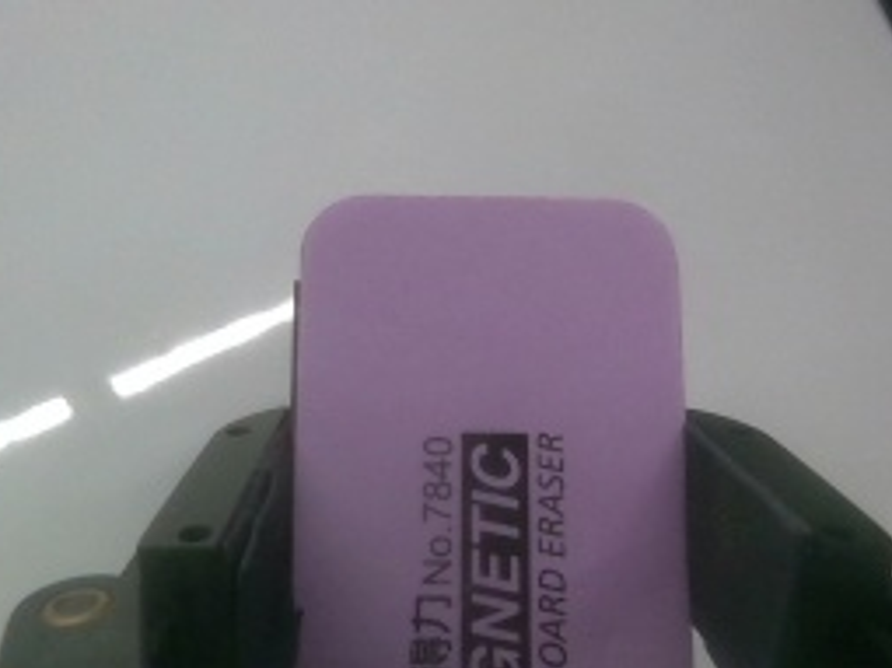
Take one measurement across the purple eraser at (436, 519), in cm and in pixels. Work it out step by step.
Real size ≈ 4.8 cm
Endpoints: (295, 519), (680, 519)
Apparent size = 680 - 295 = 385 px
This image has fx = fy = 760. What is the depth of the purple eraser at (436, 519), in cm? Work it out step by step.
Depth = focal length × real size / apparent size = 760 × 4.8 / 385 = 9.5 cm
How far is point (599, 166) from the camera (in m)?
0.21
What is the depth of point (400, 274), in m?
0.10
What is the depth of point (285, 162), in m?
0.17
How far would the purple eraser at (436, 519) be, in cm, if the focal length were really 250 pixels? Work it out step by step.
Depth = focal length × real size / apparent size = 250 × 4.8 / 385 = 3.1 cm
